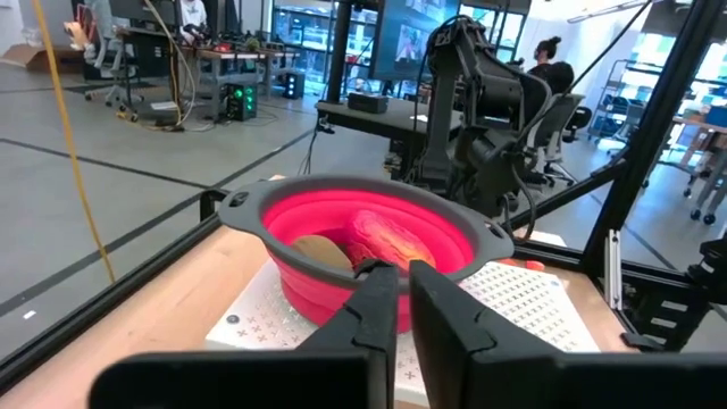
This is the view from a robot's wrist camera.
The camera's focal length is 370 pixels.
<question>What's the range from the camera to the spot at pixel (376, 39) (m)? Tell me briefly.</question>
<answer>That's 1.06 m.</answer>
<question>depth of the spot at pixel (699, 174)
Report lengths in m. Tell me briefly.</question>
<answer>Estimated at 4.35 m.</answer>
<question>What's the range from the camera to the spot at pixel (191, 301) (m)? Tell me briefly.</question>
<answer>Looks like 0.49 m.</answer>
<question>Tell me the distance between the camera and the spot at pixel (115, 224). Report lengths in m. Tell me briefly.</question>
<answer>I'd say 2.22 m.</answer>
<question>Please tell me the depth of the spot at pixel (22, 288) as seen from the camera. Report lengths in m. Tell me briefly.</question>
<answer>1.64 m or so.</answer>
<question>Are the camera and the spot at pixel (618, 90) more than 3.3 m apart? Answer yes or no.</question>
<answer>Yes</answer>
<question>Please report the distance between the lens and the spot at pixel (180, 220). Report lengths in m. Tell me briefly.</question>
<answer>Looks like 2.38 m.</answer>
